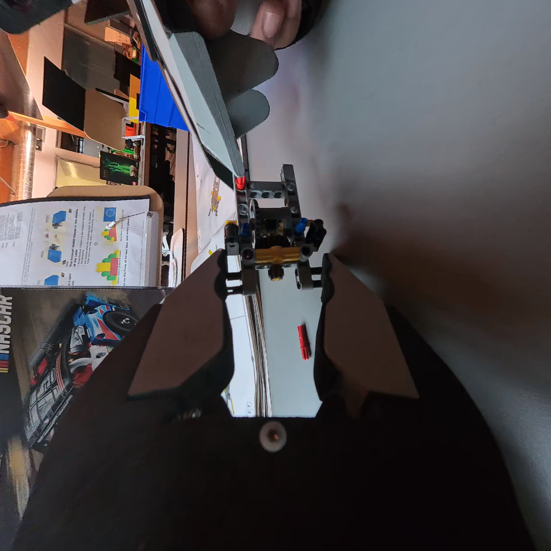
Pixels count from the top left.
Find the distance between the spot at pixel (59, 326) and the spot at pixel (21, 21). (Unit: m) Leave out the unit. 0.315
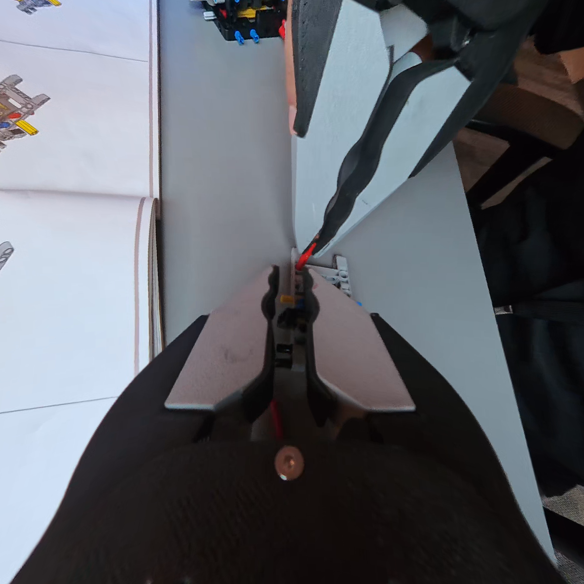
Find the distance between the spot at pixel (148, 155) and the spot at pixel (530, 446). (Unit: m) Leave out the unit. 0.416
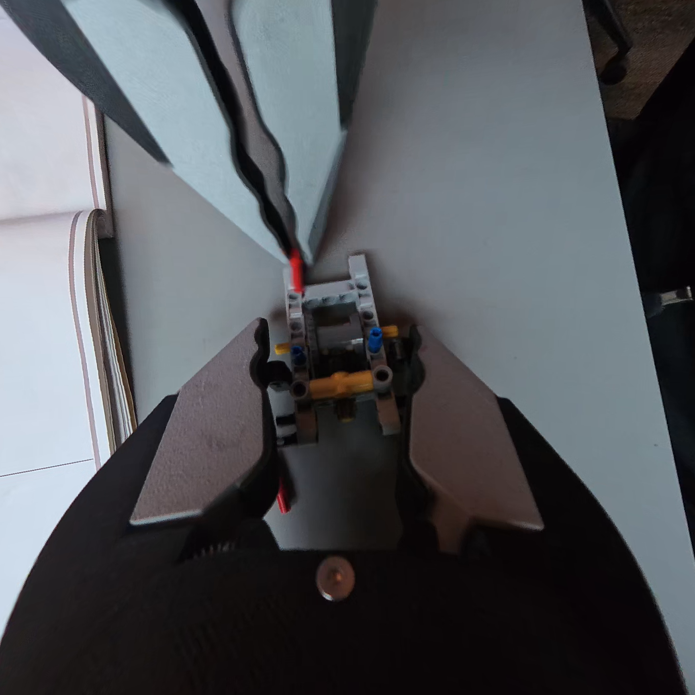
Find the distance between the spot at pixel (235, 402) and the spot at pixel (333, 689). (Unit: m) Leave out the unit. 0.063
